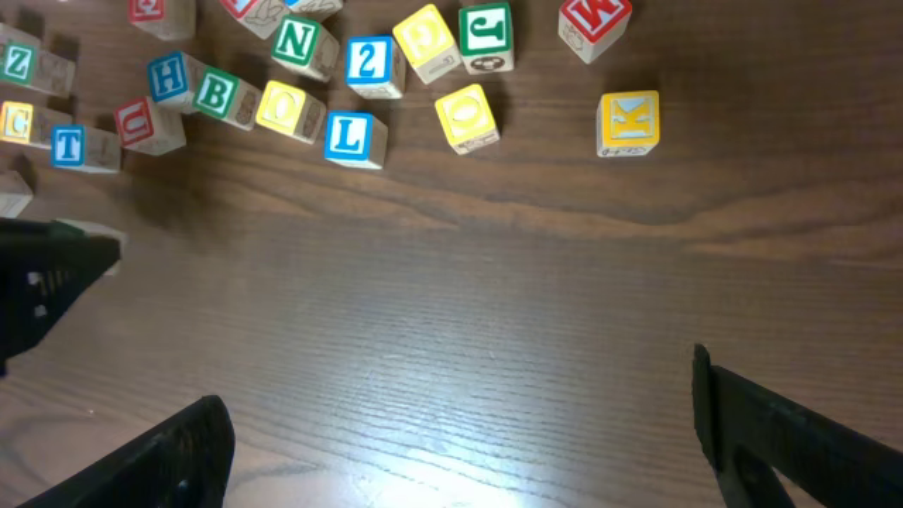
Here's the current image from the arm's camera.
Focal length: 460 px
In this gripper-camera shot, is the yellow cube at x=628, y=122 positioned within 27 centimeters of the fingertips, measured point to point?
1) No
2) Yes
2
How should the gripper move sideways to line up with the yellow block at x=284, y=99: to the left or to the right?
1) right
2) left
2
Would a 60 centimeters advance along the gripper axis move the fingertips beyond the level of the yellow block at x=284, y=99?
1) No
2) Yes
2
